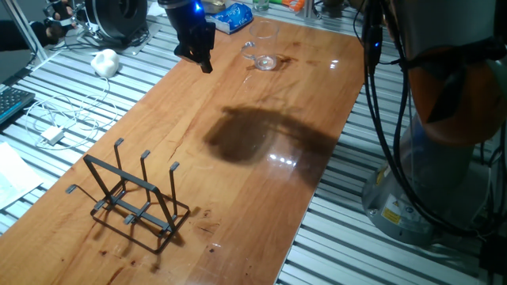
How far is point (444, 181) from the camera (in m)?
0.648
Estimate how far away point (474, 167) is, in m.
0.651
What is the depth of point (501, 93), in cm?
47.4
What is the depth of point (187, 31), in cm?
74.6
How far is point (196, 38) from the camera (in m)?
0.760
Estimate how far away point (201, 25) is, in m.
0.778
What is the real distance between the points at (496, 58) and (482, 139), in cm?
10.7
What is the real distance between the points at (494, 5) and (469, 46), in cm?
5.6
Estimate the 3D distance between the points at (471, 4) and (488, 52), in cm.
6.4
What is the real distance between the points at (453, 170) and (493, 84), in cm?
22.2
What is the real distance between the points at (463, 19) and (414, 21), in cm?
5.7
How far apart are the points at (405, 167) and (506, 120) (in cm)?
21.2
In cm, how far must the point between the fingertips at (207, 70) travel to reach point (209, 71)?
1.4
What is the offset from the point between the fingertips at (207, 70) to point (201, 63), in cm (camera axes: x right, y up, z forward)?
-1.0, 0.9, -3.3
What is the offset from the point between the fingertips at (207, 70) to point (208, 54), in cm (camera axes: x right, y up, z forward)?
0.6, 3.1, -3.0
